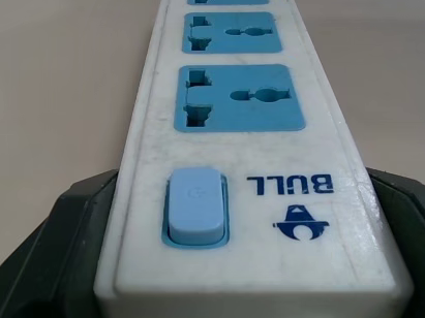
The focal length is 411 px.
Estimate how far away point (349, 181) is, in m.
0.087
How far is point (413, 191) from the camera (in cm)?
7.7
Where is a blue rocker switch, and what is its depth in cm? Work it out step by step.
Position in the image: (196, 207)
Edge pixels: (164, 208), (228, 208)
Size in pixels = 228 - 164 = 64 px
True size ≈ 1.2 cm
Depth = focal length · true size / size in pixels = 411 · 1.2 / 64 = 7.7 cm
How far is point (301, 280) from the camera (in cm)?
7.0
